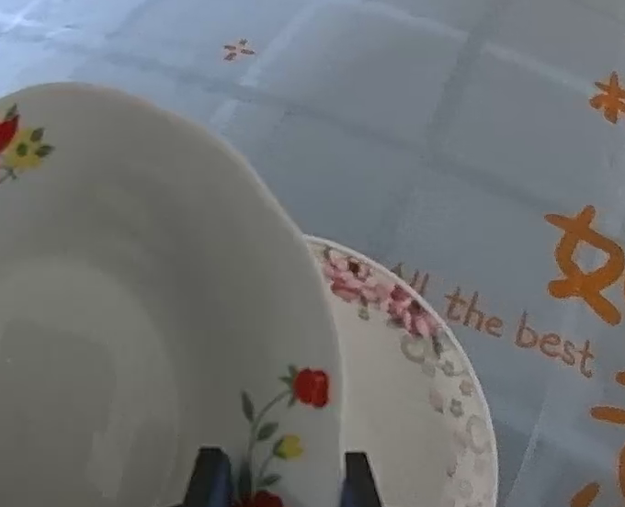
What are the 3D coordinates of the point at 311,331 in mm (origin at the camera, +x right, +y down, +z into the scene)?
(0, 16, 116)

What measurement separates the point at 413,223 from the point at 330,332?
154 mm

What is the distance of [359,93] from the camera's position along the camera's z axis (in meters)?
0.301

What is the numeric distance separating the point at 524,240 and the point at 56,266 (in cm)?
20.3

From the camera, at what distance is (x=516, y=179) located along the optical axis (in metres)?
0.273

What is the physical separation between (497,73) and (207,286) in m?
0.252

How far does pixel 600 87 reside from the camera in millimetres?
311

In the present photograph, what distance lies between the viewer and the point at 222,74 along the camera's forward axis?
0.311m

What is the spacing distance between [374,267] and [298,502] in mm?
108

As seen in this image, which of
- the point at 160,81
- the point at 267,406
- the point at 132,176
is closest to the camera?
the point at 267,406

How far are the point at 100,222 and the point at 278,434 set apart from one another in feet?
0.251

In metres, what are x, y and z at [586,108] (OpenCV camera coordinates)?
(0.163, -0.090, 0.300)

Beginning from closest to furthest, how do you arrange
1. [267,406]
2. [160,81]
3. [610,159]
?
[267,406]
[610,159]
[160,81]

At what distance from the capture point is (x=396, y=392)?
193 millimetres

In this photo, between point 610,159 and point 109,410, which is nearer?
point 109,410

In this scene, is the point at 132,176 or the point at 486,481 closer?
the point at 132,176

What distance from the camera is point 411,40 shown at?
32.5cm

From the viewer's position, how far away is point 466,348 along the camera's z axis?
22.8cm

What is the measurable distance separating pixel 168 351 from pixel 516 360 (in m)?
0.150

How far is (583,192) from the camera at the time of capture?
270 millimetres

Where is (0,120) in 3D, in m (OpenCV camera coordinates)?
(-0.088, -0.041, 0.141)

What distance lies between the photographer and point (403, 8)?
13.46 inches

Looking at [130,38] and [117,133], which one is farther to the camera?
[130,38]
